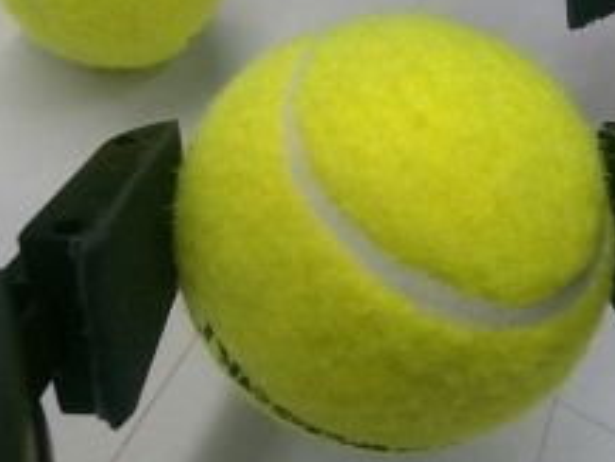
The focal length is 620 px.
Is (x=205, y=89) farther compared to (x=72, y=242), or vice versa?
(x=205, y=89)

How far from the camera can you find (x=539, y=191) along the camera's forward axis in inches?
2.56

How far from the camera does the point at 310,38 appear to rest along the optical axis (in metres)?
0.079

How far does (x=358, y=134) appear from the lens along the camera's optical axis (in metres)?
0.065

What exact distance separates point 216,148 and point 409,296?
29mm

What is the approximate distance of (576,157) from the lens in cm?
7.0

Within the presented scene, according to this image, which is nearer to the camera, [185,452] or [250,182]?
[250,182]

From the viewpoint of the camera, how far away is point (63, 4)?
0.157 meters

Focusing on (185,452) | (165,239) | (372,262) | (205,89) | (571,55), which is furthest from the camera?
(571,55)

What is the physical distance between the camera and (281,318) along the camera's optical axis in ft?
0.220

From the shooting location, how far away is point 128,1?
0.519 feet

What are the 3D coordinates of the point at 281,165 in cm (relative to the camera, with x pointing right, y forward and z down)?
(-0.3, 6.6, -0.7)

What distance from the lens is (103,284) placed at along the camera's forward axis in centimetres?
7.4

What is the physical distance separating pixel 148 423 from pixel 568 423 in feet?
0.356

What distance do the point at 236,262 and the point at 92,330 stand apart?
0.80 inches

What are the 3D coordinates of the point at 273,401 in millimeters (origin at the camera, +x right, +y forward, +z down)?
(-4, 75, 20)

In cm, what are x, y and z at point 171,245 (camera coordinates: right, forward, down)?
(-2.1, 9.5, 0.2)

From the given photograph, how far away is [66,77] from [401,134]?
6.30 inches

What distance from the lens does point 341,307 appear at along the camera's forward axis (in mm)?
64

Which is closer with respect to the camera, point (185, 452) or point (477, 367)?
point (477, 367)

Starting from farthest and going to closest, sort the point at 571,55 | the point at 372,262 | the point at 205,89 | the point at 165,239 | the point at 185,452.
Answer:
the point at 571,55 > the point at 205,89 > the point at 185,452 > the point at 165,239 > the point at 372,262

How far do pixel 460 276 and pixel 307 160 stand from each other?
20 mm

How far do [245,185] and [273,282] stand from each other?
11mm
